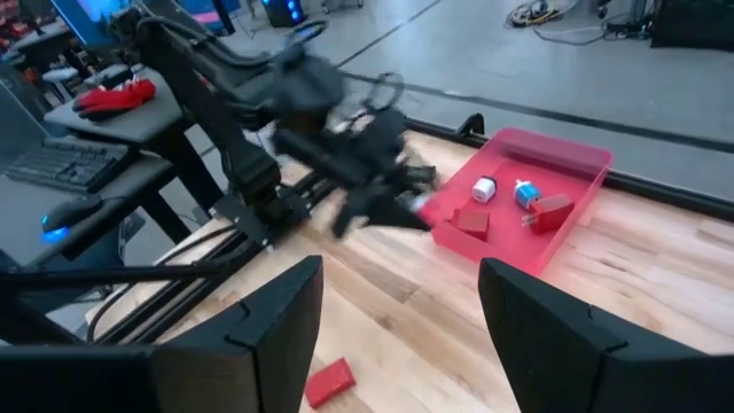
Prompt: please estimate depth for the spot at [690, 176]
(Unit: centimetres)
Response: Around 176.7 cm

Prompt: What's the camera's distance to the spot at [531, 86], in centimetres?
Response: Around 267.0 cm

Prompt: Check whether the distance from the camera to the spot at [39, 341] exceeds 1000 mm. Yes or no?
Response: No

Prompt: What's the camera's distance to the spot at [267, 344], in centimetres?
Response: Around 6.4 cm

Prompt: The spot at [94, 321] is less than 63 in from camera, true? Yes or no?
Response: Yes

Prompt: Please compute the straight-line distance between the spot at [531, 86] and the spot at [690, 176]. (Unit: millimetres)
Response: Around 1216 mm

